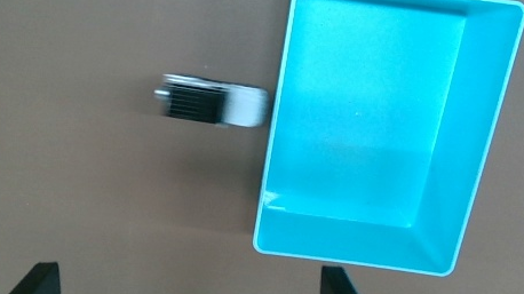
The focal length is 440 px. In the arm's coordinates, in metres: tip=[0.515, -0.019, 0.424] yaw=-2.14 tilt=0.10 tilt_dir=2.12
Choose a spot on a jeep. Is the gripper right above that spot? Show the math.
Jeep: pixel (211, 103)
Spot straight below the gripper: (225, 100)
Error right in the image: about -0.018 m
Error up in the image: about -0.003 m
Image right, in the arm's axes = (cos(yaw), sin(yaw)) = (cos(-2.14), sin(-2.14)) = (-0.539, -0.842)
Image up, in the arm's axes = (-sin(yaw), cos(yaw)) = (0.842, -0.539)
Move = error right * image right + error up * image up = -0.018 * (-0.539, -0.842) + (-0.003) * (0.842, -0.539) = (0.007, 0.017) m
New position = tip + move = (0.515, -0.019) + (0.007, 0.017) = (0.522, -0.002) m
Distance to move = sqrt(0.007^2 + 0.017^2) = 0.018 m
Lined up (within 0.02 m)? 0.018 < 0.02, so yes
